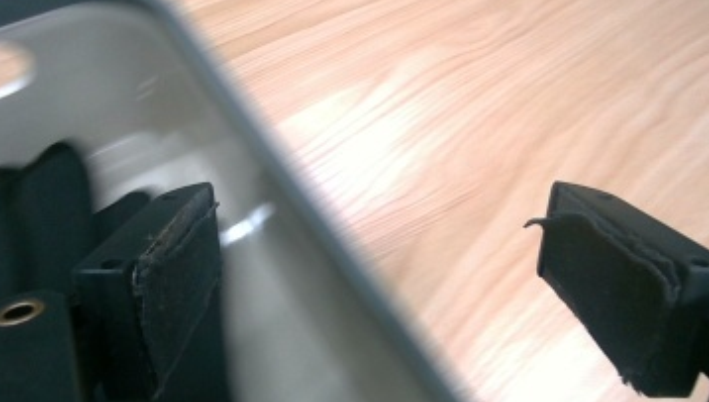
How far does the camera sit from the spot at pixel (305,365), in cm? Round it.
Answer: Maybe 19 centimeters.
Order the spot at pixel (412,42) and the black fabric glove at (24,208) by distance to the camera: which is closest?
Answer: The black fabric glove at (24,208) is closest.
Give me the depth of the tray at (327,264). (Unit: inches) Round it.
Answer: I'd estimate 8 inches.
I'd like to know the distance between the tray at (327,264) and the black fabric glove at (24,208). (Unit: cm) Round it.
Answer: I'd say 14 centimeters.
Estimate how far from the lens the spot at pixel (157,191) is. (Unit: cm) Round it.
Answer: Depth: 21 centimeters.
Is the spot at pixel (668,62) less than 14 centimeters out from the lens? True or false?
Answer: false
